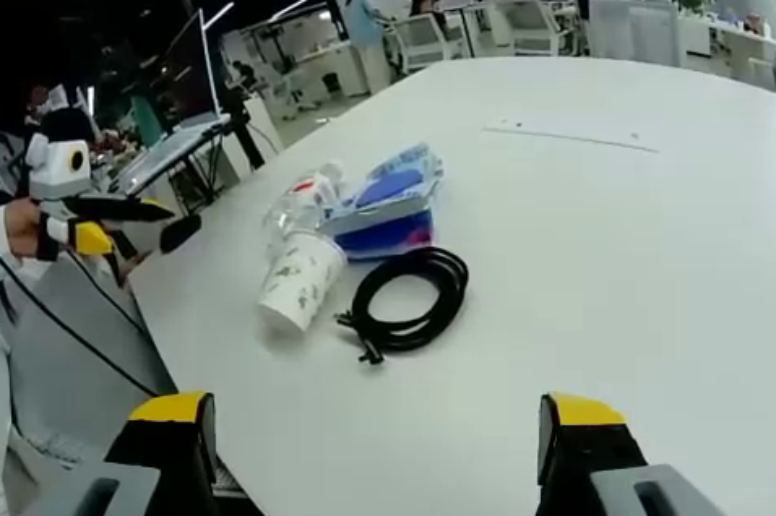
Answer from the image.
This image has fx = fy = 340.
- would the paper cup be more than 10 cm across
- no
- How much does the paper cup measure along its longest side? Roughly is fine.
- 9 cm
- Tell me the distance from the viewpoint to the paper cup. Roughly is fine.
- 30 cm
